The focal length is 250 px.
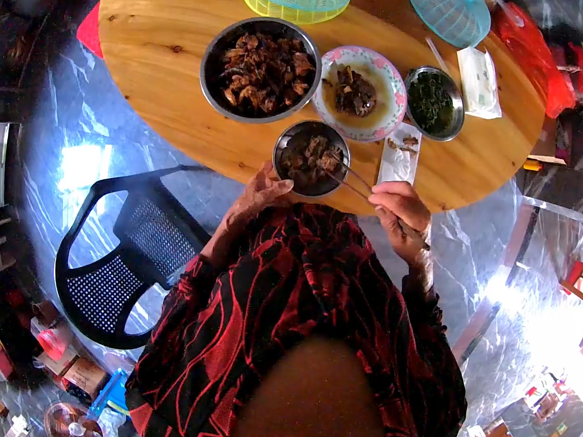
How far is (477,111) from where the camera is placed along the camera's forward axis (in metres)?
0.42

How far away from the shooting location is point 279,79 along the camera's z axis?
1.279 feet

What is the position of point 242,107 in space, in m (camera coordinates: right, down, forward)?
(-0.089, -0.206, 0.424)

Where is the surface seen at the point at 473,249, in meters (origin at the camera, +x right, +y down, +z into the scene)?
(1.244, 0.208, 1.353)

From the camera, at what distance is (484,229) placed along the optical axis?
1.33 metres

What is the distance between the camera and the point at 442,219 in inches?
49.89

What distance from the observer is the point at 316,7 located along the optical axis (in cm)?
35.9

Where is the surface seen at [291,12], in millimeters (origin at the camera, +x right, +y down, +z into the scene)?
(7, -413, 373)

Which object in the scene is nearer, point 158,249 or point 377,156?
point 377,156

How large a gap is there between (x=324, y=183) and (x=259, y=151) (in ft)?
0.47

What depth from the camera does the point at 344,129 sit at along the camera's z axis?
455mm

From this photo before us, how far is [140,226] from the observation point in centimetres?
87.2

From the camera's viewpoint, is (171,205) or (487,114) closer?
(487,114)

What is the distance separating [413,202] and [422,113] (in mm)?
303

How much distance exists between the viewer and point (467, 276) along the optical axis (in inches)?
55.47

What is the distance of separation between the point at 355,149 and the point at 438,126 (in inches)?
8.36

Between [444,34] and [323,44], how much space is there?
0.32 m

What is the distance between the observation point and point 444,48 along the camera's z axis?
42.0cm

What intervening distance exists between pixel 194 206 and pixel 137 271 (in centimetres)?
47.4

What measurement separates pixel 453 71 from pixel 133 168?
154.0cm
